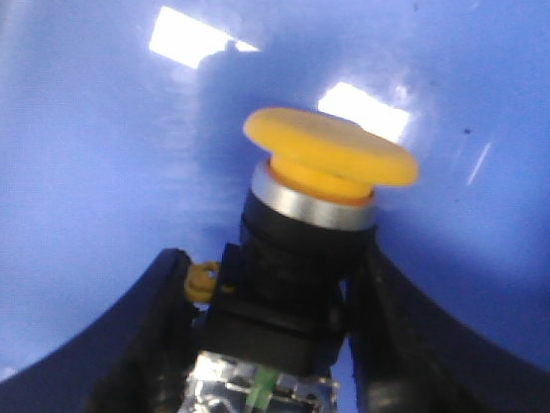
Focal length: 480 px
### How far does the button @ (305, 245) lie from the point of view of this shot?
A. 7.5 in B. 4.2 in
B.

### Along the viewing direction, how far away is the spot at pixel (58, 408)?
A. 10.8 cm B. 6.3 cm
B.

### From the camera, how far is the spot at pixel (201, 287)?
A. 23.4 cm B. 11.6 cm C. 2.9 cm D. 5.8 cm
B.

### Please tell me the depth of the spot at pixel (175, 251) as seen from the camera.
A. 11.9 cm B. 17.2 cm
A.

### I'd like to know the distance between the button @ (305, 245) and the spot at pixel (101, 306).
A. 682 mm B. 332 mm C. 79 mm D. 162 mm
C.

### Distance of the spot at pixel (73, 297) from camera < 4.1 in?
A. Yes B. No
B.

